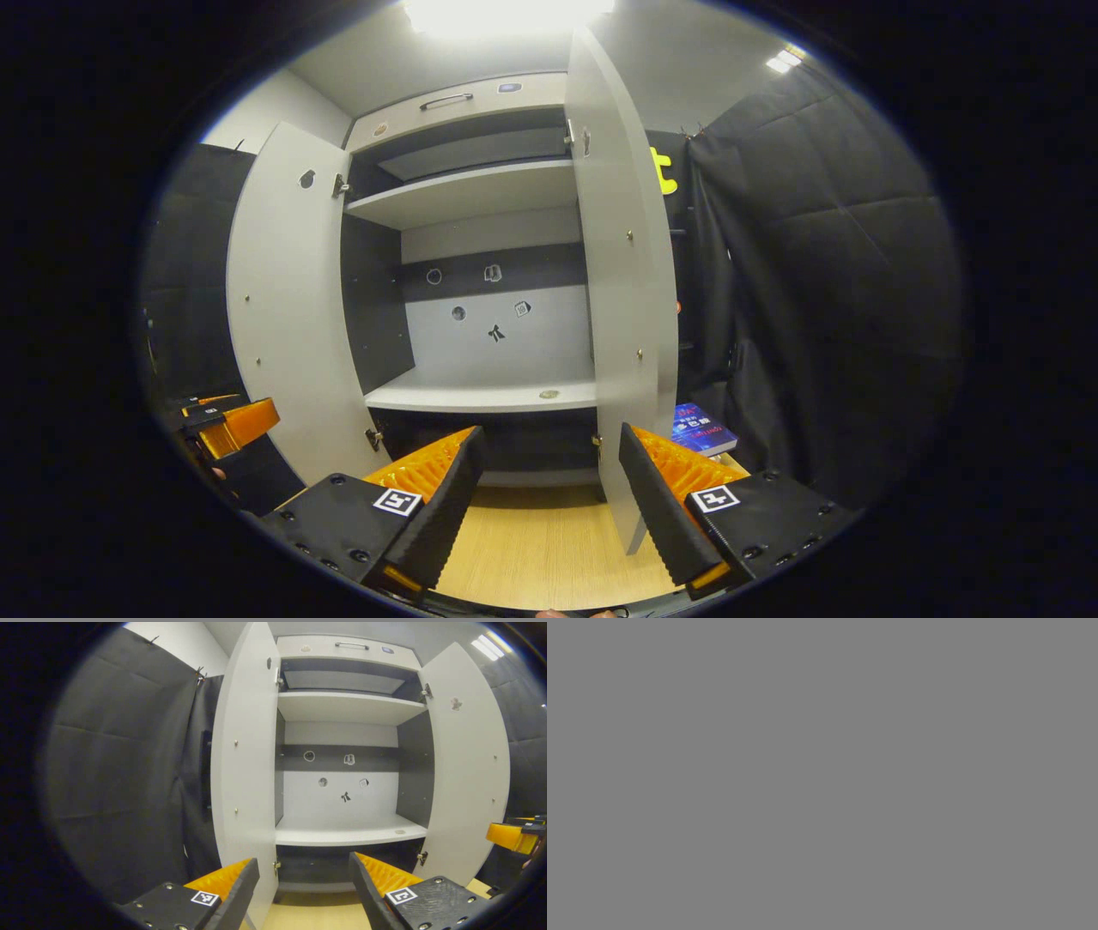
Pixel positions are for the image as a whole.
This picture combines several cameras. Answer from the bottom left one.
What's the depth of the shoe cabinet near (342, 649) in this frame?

Roughly 16.9 inches.

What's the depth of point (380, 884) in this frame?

Roughly 3.8 inches.

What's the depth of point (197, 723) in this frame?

Roughly 34.1 inches.

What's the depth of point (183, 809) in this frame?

Roughly 33.8 inches.

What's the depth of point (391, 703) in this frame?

Roughly 16.6 inches.

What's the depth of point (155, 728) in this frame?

Roughly 33.9 inches.

